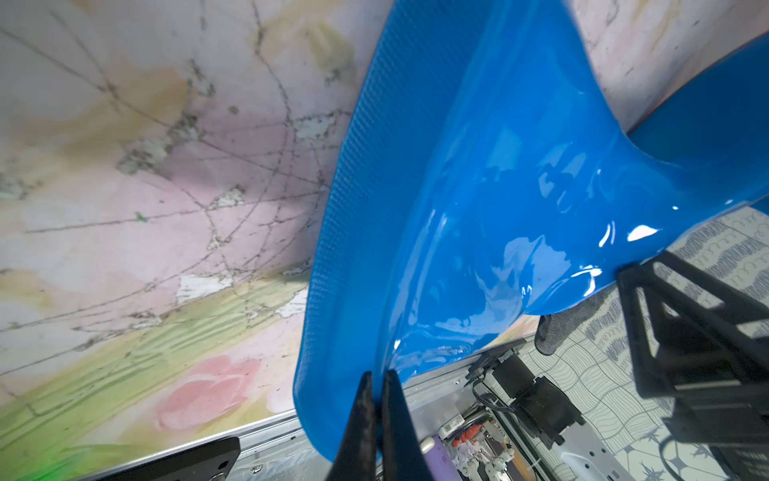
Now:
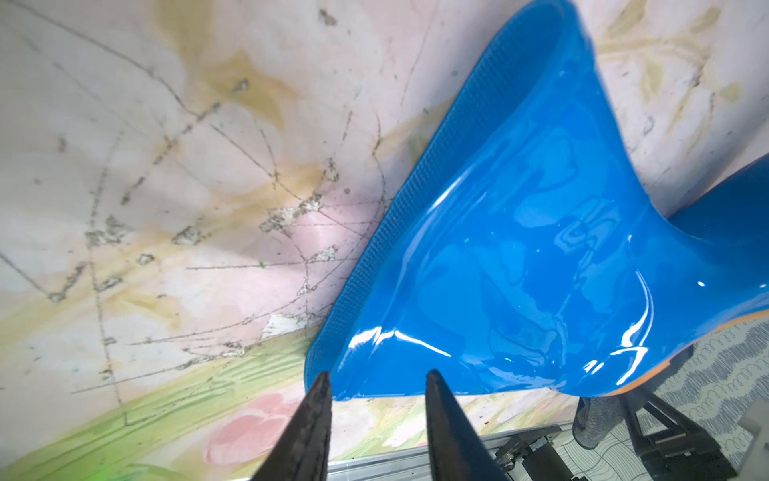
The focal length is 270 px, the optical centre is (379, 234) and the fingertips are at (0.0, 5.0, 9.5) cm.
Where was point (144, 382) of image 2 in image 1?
[36, 371]
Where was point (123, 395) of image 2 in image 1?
[14, 387]
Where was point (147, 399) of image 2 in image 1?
[51, 387]
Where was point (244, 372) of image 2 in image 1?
[171, 341]
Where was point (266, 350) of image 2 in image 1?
[189, 315]
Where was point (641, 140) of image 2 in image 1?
[603, 31]
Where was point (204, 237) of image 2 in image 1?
[32, 188]
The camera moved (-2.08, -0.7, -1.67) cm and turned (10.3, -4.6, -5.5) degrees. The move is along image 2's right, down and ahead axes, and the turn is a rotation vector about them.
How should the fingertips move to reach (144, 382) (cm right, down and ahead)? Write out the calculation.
In image 1: (36, 371)
Lens distortion: small
Without the rotation = (36, 371) rotated by (-10.3, 4.6, 5.5) degrees = (45, 387)
Shift in x = 45 - 144 = -99 px
Pixels from centre = 45 - 379 = -334 px
Depth = (focal length * move right - pixels from centre * move ahead) / shift = (270 * (-2.08) - (-334) * (-1.67)) / (-99) = (-561.6 - 557.78) / (-99) = -1119.38 / (-99) = 11.3 cm
Right of the camera ~ -9.8 cm
Down from the camera ~ 5.9 cm
From the fingertips = (right, down, depth) - fingertips = (-9.8, 5.9, 11.3) - (0.0, 5.0, 9.5) = (-9.8, 0.9, 1.8) cm
Between the fingers? no
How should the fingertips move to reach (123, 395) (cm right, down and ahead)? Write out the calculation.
In image 1: (14, 387)
Lens distortion: small
Without the rotation = (14, 387) rotated by (-10.3, 4.6, 5.5) degrees = (21, 401)
Shift in x = 21 - 123 = -102 px
Pixels from centre = 21 - 379 = -358 px
Depth = (focal length * move right - pixels from centre * move ahead) / shift = (270 * (-2.08) - (-358) * (-1.67)) / (-102) = (-561.6 - 597.86) / (-102) = -1159.46 / (-102) = 11.4 cm
Right of the camera ~ -10.8 cm
Down from the camera ~ 6.4 cm
From the fingertips = (right, down, depth) - fingertips = (-10.8, 6.4, 11.4) - (0.0, 5.0, 9.5) = (-10.8, 1.4, 1.9) cm
Between the fingers? no
